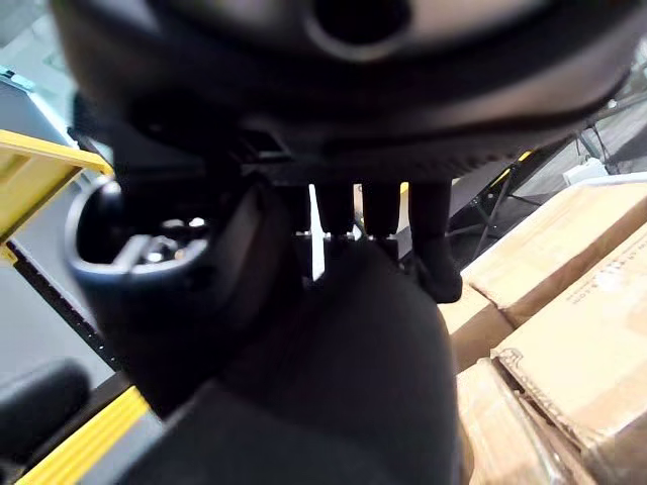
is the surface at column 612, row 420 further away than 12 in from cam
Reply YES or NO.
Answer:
NO
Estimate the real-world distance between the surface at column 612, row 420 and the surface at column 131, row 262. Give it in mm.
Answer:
Close to 284 mm.
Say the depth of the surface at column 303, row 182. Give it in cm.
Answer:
Estimated at 7.2 cm.
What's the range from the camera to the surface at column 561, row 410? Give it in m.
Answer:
It's roughly 0.225 m from the lens.
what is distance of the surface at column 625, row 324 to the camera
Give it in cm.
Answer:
23.9 cm, roughly.
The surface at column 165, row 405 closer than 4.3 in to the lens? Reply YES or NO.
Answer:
YES
